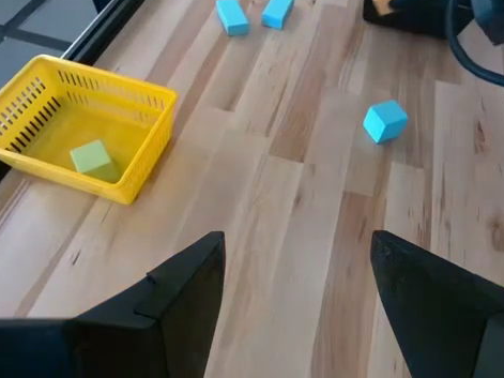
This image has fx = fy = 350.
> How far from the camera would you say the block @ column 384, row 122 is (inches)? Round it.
The distance between the lens and the block @ column 384, row 122 is 14 inches.
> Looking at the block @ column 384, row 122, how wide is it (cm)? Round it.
Width-wise, the block @ column 384, row 122 comes in at 4 centimetres.
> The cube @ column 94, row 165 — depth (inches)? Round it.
The cube @ column 94, row 165 sits 12 inches from the camera.
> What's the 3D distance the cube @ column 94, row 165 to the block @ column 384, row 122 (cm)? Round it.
As the crow flies, the cube @ column 94, row 165 to the block @ column 384, row 122 is 29 centimetres.
